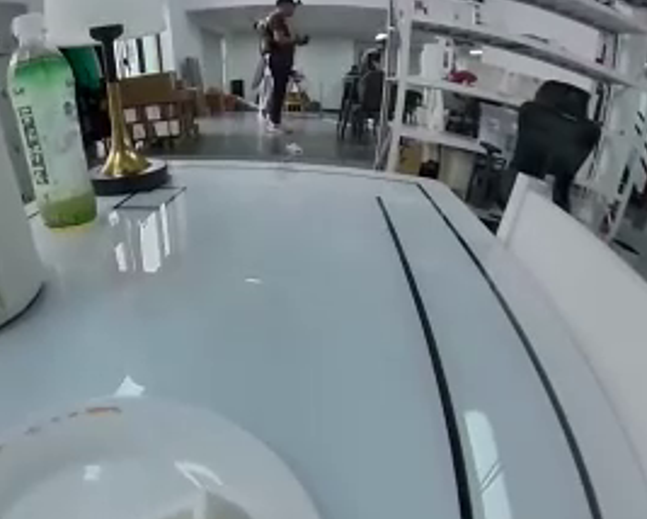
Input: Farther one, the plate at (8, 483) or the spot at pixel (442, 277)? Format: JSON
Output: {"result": "spot at pixel (442, 277)"}
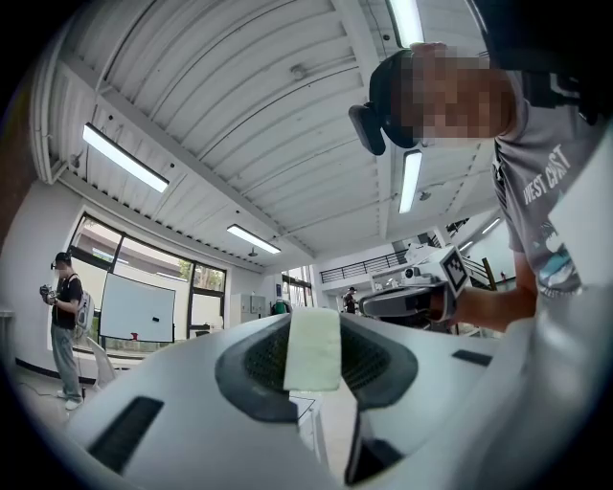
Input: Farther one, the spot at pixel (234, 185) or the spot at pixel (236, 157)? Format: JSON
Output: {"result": "spot at pixel (234, 185)"}
